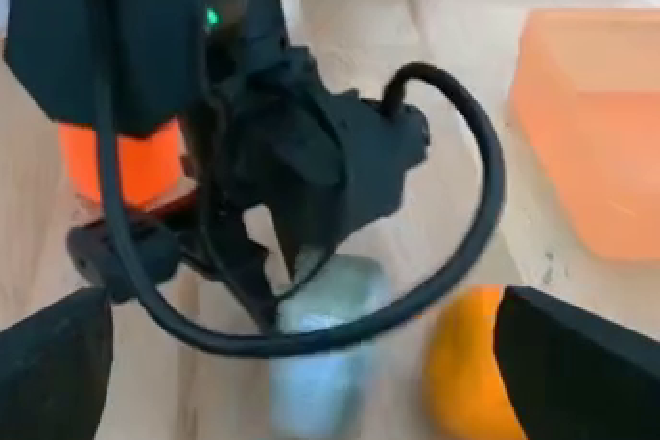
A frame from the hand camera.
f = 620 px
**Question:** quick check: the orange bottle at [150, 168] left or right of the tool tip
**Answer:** Left.

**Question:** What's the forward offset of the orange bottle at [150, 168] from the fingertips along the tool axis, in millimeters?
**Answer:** 263mm.

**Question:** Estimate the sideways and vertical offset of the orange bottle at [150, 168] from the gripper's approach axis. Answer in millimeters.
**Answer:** Left by 67mm, then down by 56mm.

